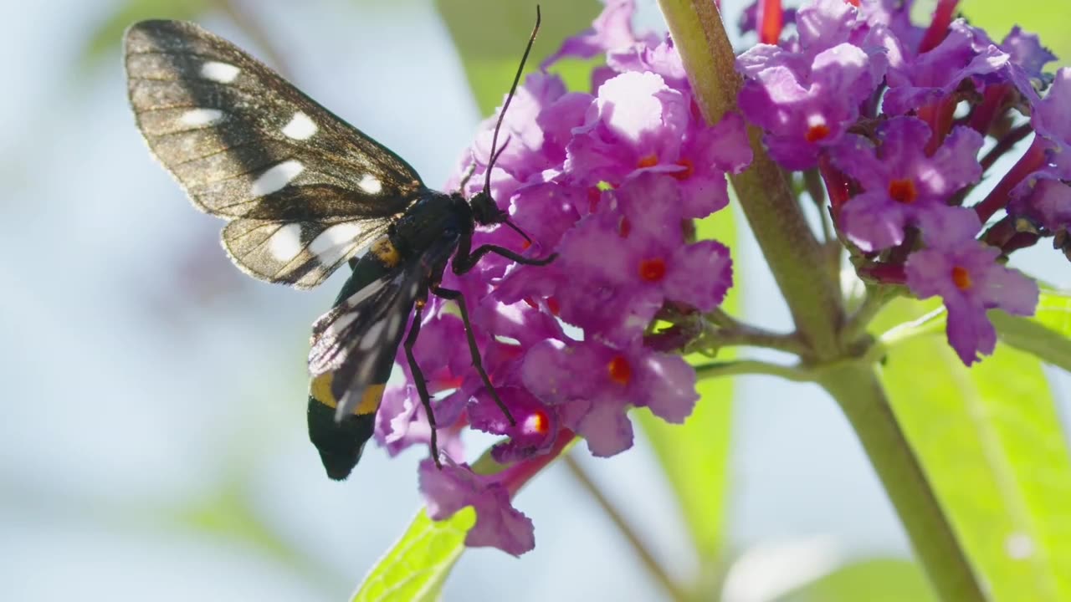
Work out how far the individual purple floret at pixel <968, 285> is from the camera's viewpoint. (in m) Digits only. 0.086
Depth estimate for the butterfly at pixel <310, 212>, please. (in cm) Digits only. 10.1
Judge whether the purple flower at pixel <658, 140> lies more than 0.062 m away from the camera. Yes
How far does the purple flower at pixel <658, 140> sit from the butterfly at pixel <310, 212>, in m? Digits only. 0.023
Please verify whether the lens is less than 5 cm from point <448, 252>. No
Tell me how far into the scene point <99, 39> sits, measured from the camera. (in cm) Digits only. 14.6
